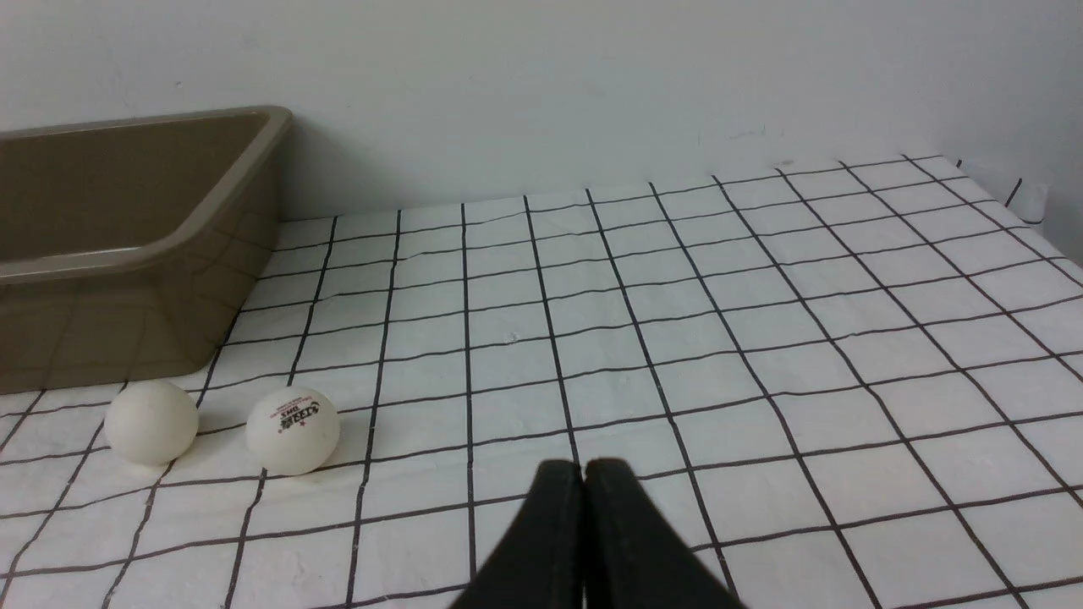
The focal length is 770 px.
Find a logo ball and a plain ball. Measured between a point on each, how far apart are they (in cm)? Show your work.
Logo ball: pixel (293, 430), depth ≈ 34.6 cm
Plain ball: pixel (152, 421), depth ≈ 36.2 cm
Difference in the image plane ≈ 7.1 cm
Depth difference = 36.2 − 34.6 = 1.6 cm
Straight-line distance = √(difference in the image plane² + depth difference²) = √(7.1² + 1.6²) = 7.3 cm
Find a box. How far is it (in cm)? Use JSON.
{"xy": [127, 304], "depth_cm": 39.7}
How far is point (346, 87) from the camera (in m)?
0.548
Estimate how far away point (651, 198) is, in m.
0.577
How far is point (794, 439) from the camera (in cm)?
35.1
